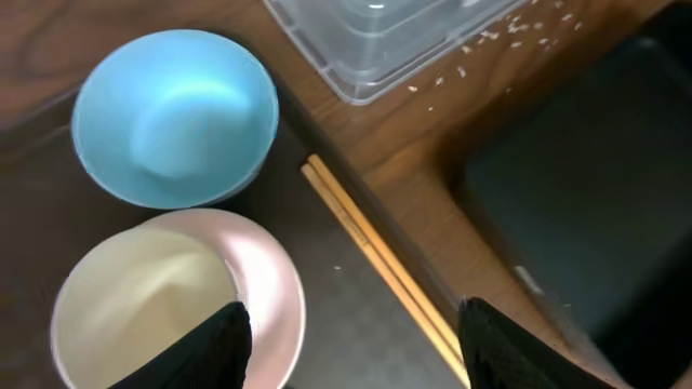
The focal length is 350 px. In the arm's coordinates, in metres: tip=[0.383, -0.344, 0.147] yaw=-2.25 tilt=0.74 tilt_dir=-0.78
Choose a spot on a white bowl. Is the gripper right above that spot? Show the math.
White bowl: at (270, 292)
Going straight down, the gripper lands at: (325, 303)
Gap right in the image: about -0.031 m
Gap up in the image: about 0.007 m
Image right, in the arm's axes = (cos(yaw), sin(yaw)) = (cos(-2.25), sin(-2.25)) = (-0.628, -0.778)
Image up, in the arm's axes = (-sin(yaw), cos(yaw)) = (0.778, -0.628)
Move = gap right * image right + gap up * image up = -0.031 * (-0.628, -0.778) + 0.007 * (0.778, -0.628) = (0.025, 0.020) m
Goal = tip + move = (0.383, -0.344) + (0.025, 0.020) = (0.408, -0.324) m
Distance to move = sqrt(0.025^2 + 0.020^2) = 0.032 m
Lined up (within 0.02 m)? 0.032 >= 0.02, so no
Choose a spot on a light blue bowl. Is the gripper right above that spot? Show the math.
Light blue bowl: at (173, 113)
Going straight down, the gripper lands at: (325, 303)
Gap right in the image: about -0.114 m
Gap up in the image: about 0.130 m
Image right, in the arm's axes = (cos(yaw), sin(yaw)) = (cos(-2.25), sin(-2.25)) = (-0.628, -0.778)
Image up, in the arm's axes = (-sin(yaw), cos(yaw)) = (0.778, -0.628)
Move = gap right * image right + gap up * image up = -0.114 * (-0.628, -0.778) + 0.130 * (0.778, -0.628) = (0.173, 0.007) m
Goal = tip + move = (0.383, -0.344) + (0.173, 0.007) = (0.556, -0.337) m
Distance to move = sqrt(0.173^2 + 0.007^2) = 0.173 m
Lined up (within 0.02 m)? 0.173 >= 0.02, so no
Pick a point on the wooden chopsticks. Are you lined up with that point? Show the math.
Wooden chopsticks: at (372, 254)
Going straight down, the gripper lands at: (325, 303)
Gap right in the image: about 0.031 m
Gap up in the image: about 0.033 m
Image right, in the arm's axes = (cos(yaw), sin(yaw)) = (cos(-2.25), sin(-2.25)) = (-0.628, -0.778)
Image up, in the arm's axes = (-sin(yaw), cos(yaw)) = (0.778, -0.628)
Move = gap right * image right + gap up * image up = 0.031 * (-0.628, -0.778) + 0.033 * (0.778, -0.628) = (0.006, -0.045) m
Goal = tip + move = (0.383, -0.344) + (0.006, -0.045) = (0.389, -0.389) m
Distance to move = sqrt(0.006^2 + (-0.045)^2) = 0.045 m
Lined up (within 0.02 m)? 0.045 >= 0.02, so no
